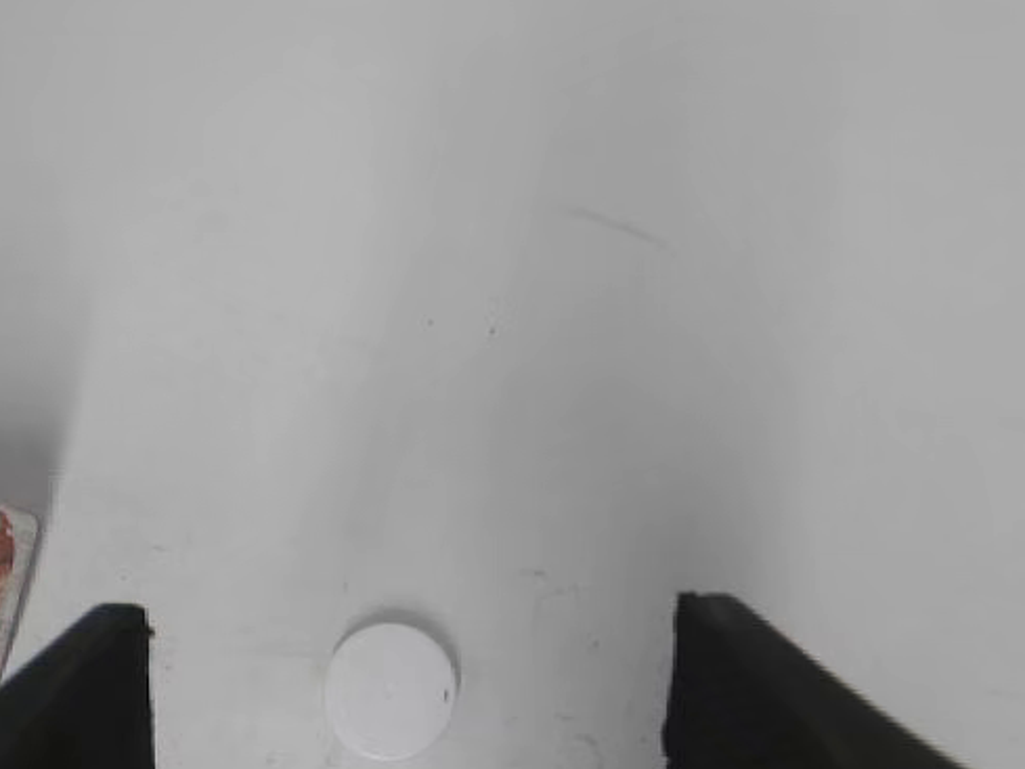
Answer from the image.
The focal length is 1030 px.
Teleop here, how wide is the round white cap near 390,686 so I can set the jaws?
Edge to edge, the round white cap near 390,686 spans 0.039 m.

